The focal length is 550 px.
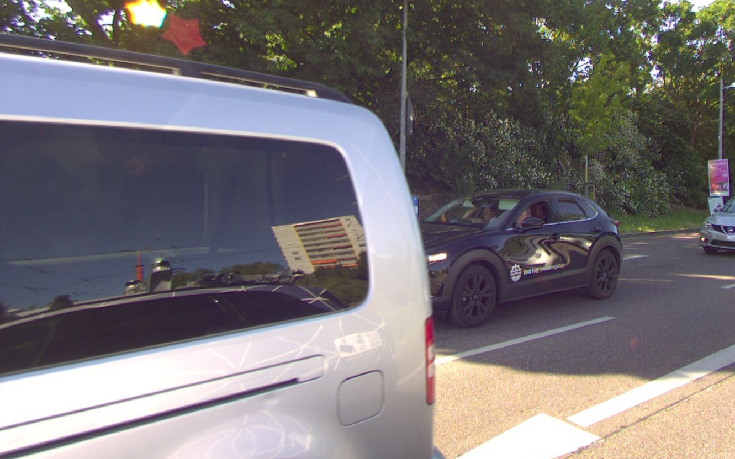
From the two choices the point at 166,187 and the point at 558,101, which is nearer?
the point at 166,187

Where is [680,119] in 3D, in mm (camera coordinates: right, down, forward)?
(18328, -6112, 30293)

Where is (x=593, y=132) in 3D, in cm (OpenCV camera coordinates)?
(870, -358, 2016)

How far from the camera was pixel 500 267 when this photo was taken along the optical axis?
6.32m

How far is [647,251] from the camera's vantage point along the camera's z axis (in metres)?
12.9

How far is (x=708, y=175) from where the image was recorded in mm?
27188

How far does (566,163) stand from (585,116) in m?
2.33

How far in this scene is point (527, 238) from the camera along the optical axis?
6.50 meters

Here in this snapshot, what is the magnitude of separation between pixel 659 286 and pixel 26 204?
8861mm

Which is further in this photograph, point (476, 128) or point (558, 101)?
point (558, 101)

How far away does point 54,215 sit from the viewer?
1.30m

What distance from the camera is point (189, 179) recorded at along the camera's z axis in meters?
1.55

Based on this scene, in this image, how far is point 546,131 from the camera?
21.9 m

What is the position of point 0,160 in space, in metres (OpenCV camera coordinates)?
(-0.80, -0.15, 1.28)

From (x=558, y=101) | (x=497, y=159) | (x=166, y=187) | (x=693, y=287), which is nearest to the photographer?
(x=166, y=187)

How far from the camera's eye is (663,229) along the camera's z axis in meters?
18.8

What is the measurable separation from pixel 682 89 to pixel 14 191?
37.4 metres

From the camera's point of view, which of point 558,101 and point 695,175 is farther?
point 695,175

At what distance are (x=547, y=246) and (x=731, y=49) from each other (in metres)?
28.3

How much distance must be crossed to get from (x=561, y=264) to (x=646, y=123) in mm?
25310

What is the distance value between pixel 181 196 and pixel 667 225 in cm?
2153

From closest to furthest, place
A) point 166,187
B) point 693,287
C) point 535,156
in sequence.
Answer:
1. point 166,187
2. point 693,287
3. point 535,156

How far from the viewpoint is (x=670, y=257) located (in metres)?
11.7
